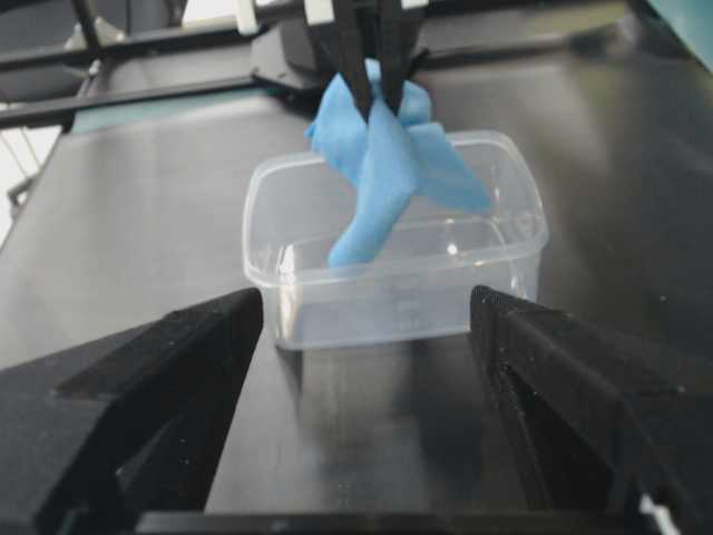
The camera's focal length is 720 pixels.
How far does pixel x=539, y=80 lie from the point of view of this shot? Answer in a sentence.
The range from the camera to pixel x=539, y=80 is 800 millimetres.
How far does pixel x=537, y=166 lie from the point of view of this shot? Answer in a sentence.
The range from the camera to pixel x=537, y=166 is 695 millimetres.
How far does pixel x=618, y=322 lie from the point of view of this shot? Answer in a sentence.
The range from the camera to pixel x=618, y=322 is 547 millimetres.
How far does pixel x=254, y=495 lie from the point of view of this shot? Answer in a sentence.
The range from the camera to pixel x=254, y=495 is 459 millimetres.
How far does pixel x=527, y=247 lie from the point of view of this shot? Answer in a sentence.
The range from the camera to pixel x=527, y=247 is 482 millimetres.
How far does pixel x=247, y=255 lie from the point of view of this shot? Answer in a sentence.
The range from the camera to pixel x=247, y=255 is 512 millimetres.
